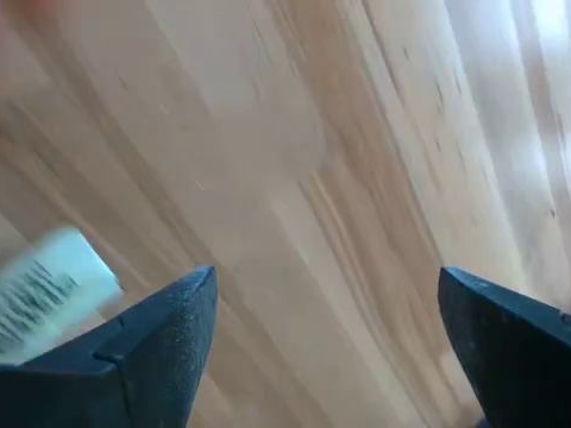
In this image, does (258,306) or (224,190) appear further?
(258,306)

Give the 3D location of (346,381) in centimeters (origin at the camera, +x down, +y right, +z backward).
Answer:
(10.2, 3.7, -23.3)

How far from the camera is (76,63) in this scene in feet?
0.465

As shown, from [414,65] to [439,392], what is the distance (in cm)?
22.2

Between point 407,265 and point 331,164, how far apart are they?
0.084 metres

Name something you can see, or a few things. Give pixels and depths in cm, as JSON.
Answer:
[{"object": "sachet", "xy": [38, 293], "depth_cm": 14.6}]

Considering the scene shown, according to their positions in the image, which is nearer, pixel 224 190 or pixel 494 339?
pixel 494 339

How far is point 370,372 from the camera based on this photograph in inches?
9.42

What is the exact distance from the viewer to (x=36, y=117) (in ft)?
0.462

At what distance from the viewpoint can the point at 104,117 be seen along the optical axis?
5.88 inches

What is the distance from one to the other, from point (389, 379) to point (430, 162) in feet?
0.463

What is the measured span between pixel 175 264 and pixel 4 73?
0.310 ft

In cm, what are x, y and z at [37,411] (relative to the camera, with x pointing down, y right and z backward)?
(2.2, -2.8, -4.3)

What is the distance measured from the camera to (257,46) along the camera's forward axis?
0.166m

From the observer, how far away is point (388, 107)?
198 millimetres

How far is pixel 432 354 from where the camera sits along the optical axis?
0.258 metres

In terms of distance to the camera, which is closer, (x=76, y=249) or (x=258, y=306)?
(x=76, y=249)

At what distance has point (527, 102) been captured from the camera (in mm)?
237
